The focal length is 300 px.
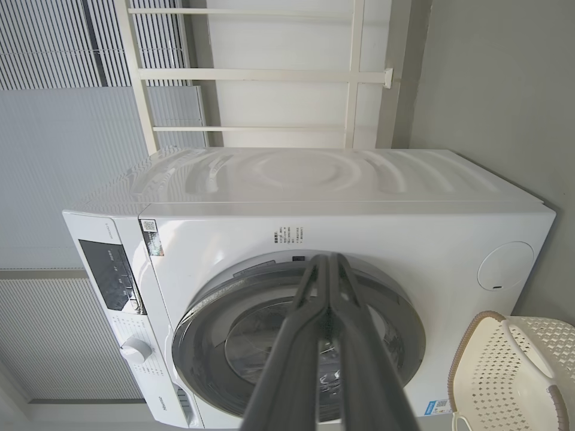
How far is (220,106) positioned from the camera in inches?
45.85

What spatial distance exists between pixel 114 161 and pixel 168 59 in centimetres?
47.3

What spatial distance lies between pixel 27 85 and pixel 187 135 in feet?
2.040

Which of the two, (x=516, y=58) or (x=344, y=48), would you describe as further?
(x=344, y=48)

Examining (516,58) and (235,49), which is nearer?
(516,58)

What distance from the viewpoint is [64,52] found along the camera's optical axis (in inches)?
43.76

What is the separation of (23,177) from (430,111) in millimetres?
1641

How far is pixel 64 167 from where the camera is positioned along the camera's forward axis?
1293 millimetres

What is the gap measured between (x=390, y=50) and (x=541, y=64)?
68.2 cm

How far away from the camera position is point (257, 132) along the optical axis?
1.200m

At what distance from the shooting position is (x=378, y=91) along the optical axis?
113.7cm

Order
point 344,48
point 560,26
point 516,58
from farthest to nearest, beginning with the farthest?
point 344,48 → point 516,58 → point 560,26

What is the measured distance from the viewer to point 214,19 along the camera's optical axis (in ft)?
3.399

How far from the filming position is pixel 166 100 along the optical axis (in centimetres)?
114.5

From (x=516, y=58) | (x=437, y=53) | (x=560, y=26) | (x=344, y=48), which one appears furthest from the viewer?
(x=344, y=48)

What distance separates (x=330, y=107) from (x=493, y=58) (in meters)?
0.618

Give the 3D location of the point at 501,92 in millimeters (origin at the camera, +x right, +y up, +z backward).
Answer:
(458, 266, -578)

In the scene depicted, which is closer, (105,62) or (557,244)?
(557,244)

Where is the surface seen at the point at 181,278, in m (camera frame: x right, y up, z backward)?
(-0.157, -0.094, -0.456)

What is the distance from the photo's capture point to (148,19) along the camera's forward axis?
3.377 ft

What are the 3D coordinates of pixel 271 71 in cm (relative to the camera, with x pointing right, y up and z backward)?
(-5.9, 51.8, -106.1)

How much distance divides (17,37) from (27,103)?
23.1cm

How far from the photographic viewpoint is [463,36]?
71.7cm
